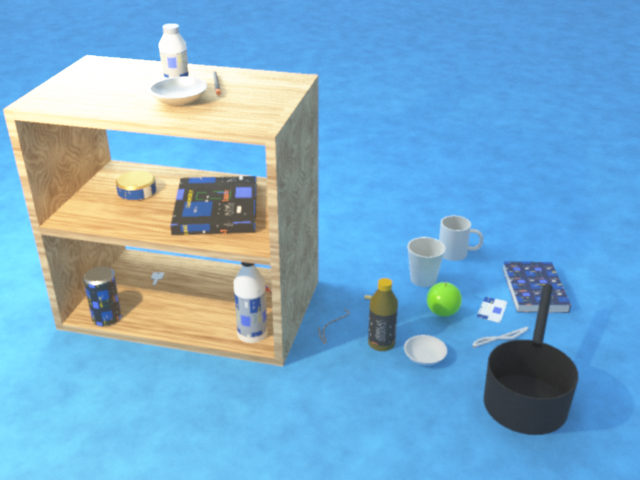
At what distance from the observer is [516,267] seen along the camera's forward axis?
184.8cm

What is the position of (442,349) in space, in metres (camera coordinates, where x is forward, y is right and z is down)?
(1.600, 0.263, 0.235)

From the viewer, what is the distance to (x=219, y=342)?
161.4cm

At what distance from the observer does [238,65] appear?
3.18 meters

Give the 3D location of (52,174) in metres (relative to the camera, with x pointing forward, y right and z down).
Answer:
(1.554, -0.557, -0.136)

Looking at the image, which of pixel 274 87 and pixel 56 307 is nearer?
pixel 274 87

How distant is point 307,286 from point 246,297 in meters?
0.21

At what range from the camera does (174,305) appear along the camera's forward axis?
172.6 cm

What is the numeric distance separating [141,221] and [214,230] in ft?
0.55

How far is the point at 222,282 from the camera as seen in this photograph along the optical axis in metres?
1.80

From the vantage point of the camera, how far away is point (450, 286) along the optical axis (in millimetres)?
1696

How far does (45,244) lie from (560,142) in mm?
1722

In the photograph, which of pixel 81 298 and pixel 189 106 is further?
pixel 81 298

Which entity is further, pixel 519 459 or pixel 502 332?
pixel 502 332

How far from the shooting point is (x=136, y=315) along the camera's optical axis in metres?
1.69

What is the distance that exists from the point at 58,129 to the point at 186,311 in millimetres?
485

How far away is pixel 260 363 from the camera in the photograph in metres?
1.58

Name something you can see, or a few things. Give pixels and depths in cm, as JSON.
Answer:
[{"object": "box", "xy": [215, 206], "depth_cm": 155.4}]
